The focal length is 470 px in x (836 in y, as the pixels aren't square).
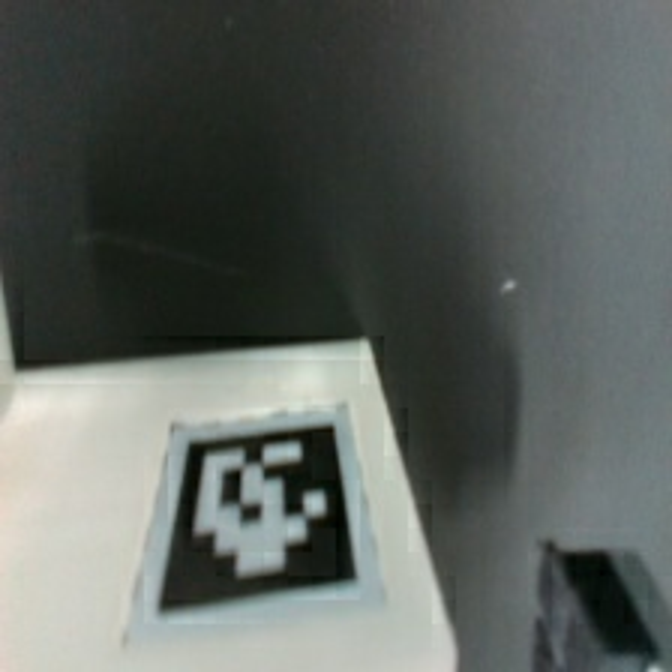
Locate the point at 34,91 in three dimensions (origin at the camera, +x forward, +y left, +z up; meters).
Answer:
(0.071, 0.046, 0.020)

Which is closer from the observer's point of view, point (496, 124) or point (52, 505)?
point (52, 505)

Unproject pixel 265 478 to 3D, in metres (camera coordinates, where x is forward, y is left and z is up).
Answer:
(0.063, 0.010, -0.011)

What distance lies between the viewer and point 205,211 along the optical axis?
0.078 m

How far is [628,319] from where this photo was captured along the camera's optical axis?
92 millimetres

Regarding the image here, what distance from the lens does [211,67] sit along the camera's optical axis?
7.4 centimetres

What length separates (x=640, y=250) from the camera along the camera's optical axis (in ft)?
0.292

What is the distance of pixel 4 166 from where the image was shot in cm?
7.3

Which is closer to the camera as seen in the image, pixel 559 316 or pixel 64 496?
pixel 64 496

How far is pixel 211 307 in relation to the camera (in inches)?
3.18

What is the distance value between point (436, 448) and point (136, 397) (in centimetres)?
5.4

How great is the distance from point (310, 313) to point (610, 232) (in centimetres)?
5.6

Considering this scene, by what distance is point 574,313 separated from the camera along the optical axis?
0.090 m

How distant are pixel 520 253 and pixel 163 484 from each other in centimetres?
6.4

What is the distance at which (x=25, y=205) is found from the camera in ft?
0.243

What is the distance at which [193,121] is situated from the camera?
75 mm

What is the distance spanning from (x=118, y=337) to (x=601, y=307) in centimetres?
8.8

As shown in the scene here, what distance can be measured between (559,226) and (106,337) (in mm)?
80

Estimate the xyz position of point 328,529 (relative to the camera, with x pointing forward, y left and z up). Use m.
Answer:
(0.057, 0.001, -0.013)

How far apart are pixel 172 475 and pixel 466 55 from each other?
58 millimetres

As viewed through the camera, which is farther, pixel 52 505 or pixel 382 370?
pixel 382 370
